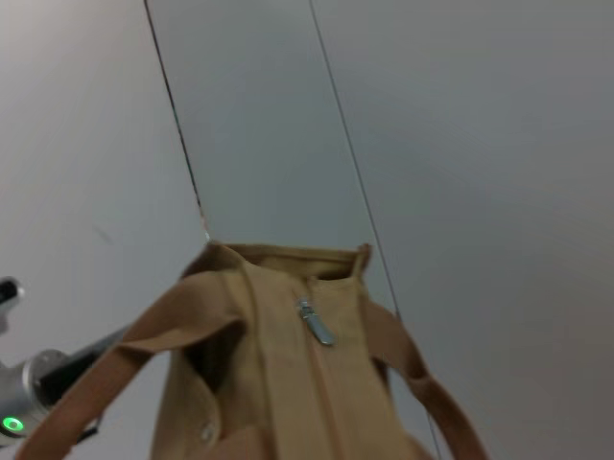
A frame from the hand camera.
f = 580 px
In terms of distance to the camera, between the spot at pixel 359,55 and the spot at pixel 547,350 the larger belongs to the spot at pixel 359,55.
Relative to the camera, the spot at pixel 501,182 sits at a depth of 54.6 cm.
The range from the camera to the spot at pixel 290,152 is 78.7 cm.
Going straight from the spot at pixel 290,152 to the spot at pixel 563,264 covers 39.6 cm.
The depth at the spot at pixel 563,264 is 51.1 cm.
From the lens, the spot at pixel 577,402 is about 52.3 cm away.
